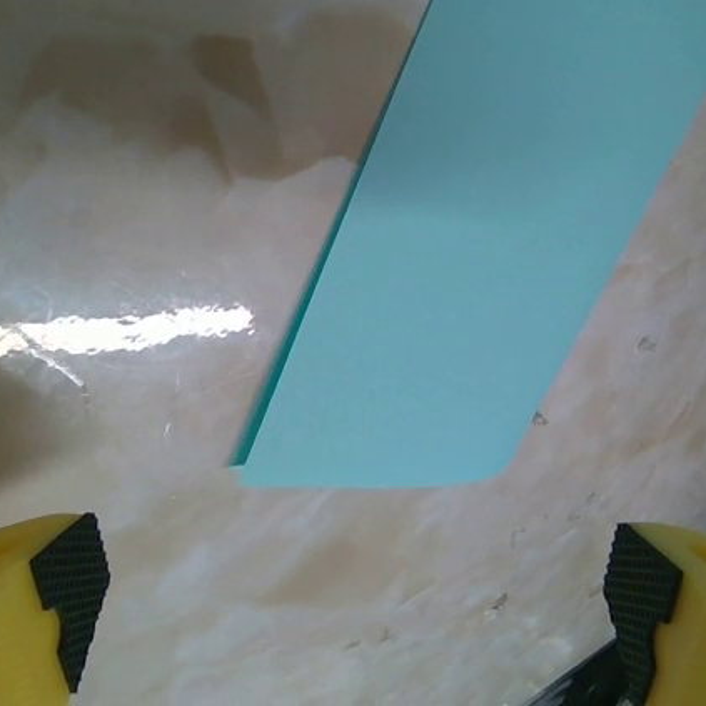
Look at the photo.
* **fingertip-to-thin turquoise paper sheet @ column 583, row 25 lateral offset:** 4.5cm to the right.
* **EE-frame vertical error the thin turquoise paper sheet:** 6.6cm up.
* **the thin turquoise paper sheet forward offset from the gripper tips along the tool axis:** 7.3cm.
